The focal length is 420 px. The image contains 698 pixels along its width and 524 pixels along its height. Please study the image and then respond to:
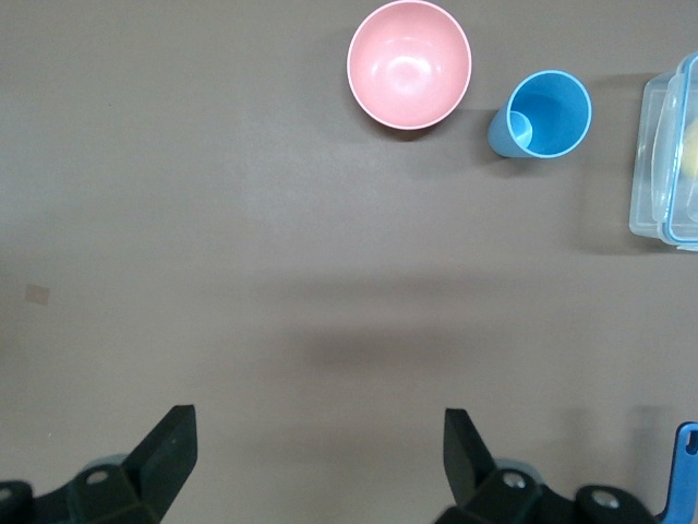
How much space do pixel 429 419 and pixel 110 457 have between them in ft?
1.44

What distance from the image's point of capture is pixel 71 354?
554 millimetres

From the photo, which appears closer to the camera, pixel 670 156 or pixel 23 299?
pixel 670 156

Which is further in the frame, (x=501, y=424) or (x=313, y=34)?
(x=501, y=424)

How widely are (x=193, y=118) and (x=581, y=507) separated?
540 millimetres

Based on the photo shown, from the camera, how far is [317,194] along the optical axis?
0.53 metres

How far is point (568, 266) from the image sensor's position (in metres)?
0.54

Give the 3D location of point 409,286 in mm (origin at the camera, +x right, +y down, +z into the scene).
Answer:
(74, 29, 540)

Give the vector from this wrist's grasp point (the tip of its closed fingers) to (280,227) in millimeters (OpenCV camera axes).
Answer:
(-78, -105, 367)

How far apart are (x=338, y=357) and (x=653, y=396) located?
1.385ft

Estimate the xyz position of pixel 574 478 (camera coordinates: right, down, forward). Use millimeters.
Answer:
(304, 294, 571)

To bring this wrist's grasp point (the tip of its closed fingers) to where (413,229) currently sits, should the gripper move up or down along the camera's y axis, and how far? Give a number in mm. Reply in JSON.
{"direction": "up", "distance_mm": 102}

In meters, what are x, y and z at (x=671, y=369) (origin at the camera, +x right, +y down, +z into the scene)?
(0.421, 0.139, 0.551)

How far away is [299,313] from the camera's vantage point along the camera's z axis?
545 millimetres

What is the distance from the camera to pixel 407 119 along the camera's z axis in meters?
0.49

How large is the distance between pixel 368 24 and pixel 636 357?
53.0 centimetres

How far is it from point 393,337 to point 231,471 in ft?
0.95

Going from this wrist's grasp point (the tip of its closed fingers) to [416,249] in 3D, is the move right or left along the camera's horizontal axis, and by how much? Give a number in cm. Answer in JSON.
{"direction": "right", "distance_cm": 9.2}

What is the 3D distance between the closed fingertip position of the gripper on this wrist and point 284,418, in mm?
433

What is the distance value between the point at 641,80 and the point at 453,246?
301mm

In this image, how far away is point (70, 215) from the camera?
0.53 metres

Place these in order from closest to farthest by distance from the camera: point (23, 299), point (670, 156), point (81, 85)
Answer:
point (670, 156), point (81, 85), point (23, 299)

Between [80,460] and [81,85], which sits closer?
[81,85]

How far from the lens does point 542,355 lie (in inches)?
21.64

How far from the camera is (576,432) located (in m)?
0.56

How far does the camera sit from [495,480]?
10.5 centimetres

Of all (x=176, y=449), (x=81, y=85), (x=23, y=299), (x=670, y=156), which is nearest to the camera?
(x=176, y=449)
